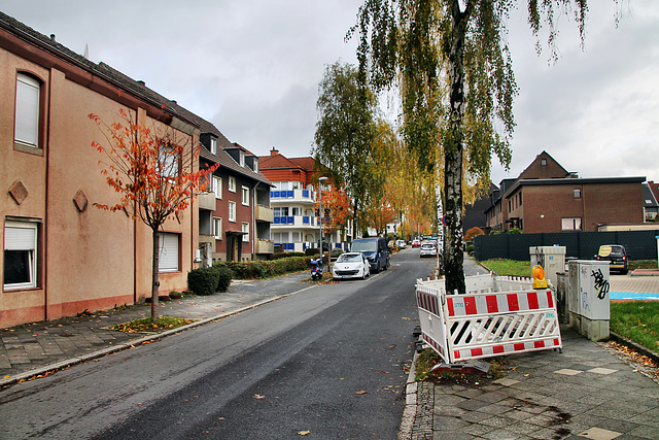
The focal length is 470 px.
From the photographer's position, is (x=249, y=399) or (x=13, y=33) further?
(x=13, y=33)

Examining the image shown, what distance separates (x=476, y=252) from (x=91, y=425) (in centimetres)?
3999

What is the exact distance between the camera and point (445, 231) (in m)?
8.73

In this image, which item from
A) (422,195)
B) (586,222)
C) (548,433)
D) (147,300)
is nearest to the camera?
(548,433)

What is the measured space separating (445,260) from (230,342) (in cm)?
455

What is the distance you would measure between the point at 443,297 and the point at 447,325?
39 centimetres

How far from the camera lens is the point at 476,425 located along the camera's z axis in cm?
453

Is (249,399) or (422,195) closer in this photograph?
(249,399)

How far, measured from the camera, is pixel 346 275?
24.4 metres

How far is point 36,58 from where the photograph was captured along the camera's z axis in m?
11.3

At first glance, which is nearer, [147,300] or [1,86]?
[1,86]

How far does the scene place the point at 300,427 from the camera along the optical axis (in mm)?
4711

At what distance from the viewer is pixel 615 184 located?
43406mm

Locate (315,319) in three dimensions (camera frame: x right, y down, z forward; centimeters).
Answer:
(-36, 256, 1192)

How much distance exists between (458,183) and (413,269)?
24.1 metres

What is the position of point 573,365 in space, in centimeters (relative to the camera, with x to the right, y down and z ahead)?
(338, 202, 646)

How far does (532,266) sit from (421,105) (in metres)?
4.11

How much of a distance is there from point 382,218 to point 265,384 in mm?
48316

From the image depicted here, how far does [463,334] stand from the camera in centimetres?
647

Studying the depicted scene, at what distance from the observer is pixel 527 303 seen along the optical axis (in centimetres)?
698

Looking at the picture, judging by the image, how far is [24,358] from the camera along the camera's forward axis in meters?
7.94

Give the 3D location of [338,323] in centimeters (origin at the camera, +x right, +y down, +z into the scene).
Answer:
(21, 251, 1135)

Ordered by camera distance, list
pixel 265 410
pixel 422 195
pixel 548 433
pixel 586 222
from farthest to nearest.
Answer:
pixel 586 222, pixel 422 195, pixel 265 410, pixel 548 433
